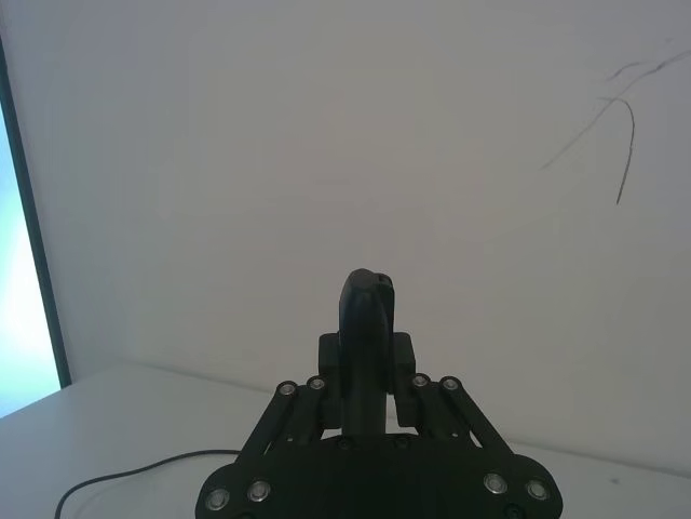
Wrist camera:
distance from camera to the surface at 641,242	439 millimeters.
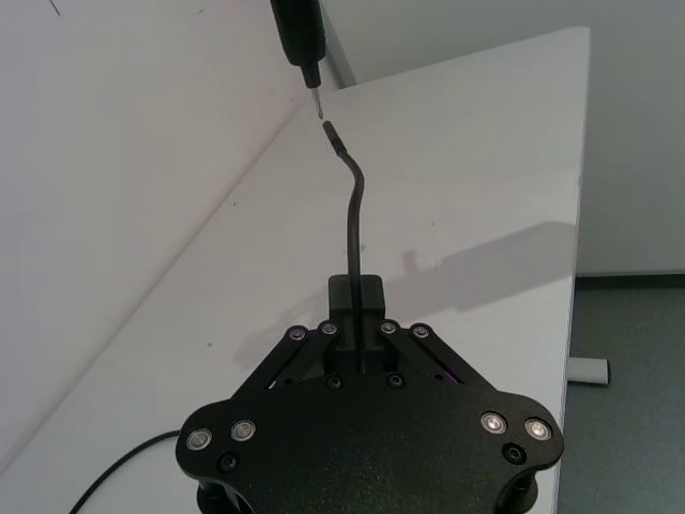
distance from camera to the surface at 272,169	710 millimeters.
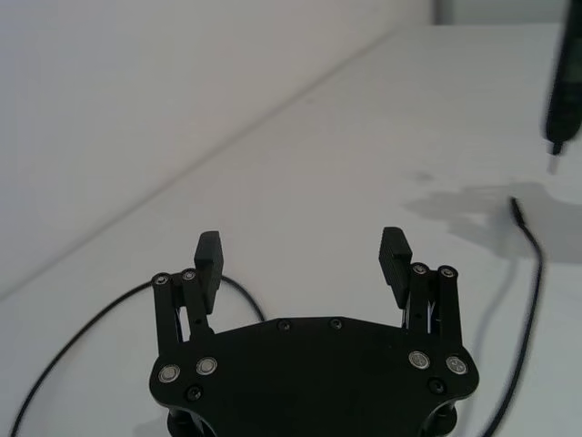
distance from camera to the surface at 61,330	371 millimeters.
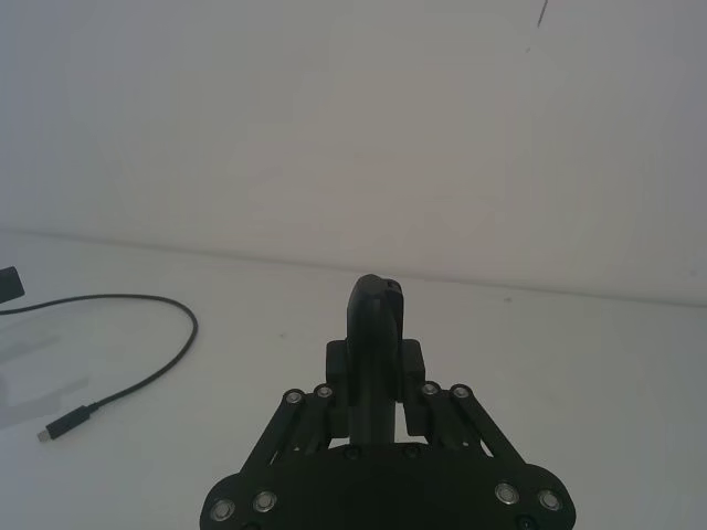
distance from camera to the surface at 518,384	420 millimeters.
